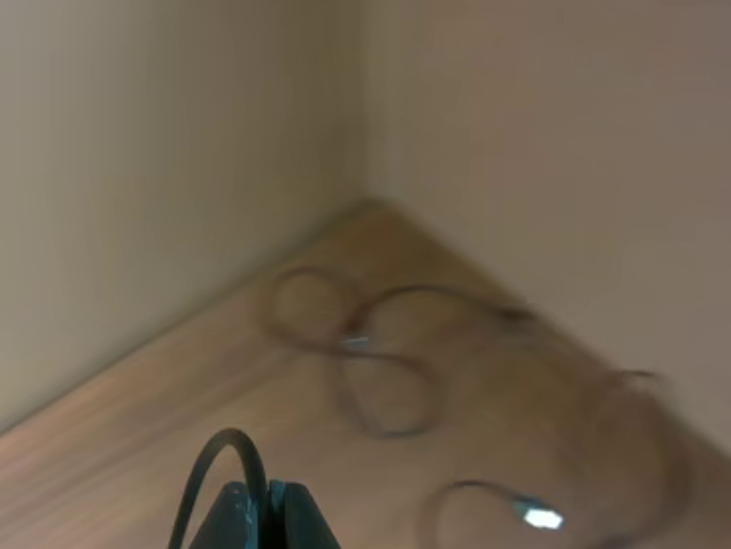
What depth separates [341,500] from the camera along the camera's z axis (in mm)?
631

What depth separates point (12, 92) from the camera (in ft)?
1.624

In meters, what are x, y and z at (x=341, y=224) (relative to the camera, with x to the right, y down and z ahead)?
(-0.035, -0.067, 0.876)

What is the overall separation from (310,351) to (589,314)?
0.300m

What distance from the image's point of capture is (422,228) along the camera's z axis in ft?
2.834

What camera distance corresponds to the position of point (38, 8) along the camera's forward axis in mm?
474

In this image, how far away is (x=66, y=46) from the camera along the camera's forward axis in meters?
0.506

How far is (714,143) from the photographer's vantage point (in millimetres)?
502

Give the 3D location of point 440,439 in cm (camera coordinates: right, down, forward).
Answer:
(7.4, 16.8, 67.1)

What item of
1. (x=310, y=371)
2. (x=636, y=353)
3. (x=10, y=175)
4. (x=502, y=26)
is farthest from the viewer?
(x=310, y=371)

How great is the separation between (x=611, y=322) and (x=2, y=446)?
2.179 ft

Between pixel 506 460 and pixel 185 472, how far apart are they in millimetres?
324

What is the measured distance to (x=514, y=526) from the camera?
0.615 metres

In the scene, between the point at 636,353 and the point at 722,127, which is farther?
the point at 636,353

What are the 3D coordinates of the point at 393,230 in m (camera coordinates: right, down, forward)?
(0.033, -0.057, 0.865)

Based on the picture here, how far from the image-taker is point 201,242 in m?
0.743

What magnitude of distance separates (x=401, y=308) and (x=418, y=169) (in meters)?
0.169

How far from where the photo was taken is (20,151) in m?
0.527

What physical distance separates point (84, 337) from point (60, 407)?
86 millimetres

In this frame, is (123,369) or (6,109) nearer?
(6,109)

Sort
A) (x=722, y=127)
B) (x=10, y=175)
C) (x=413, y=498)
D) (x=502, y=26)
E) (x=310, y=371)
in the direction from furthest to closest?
(x=310, y=371) > (x=413, y=498) > (x=502, y=26) > (x=10, y=175) > (x=722, y=127)

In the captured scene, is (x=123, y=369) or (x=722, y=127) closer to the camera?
(x=722, y=127)

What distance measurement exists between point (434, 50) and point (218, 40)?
21.7cm
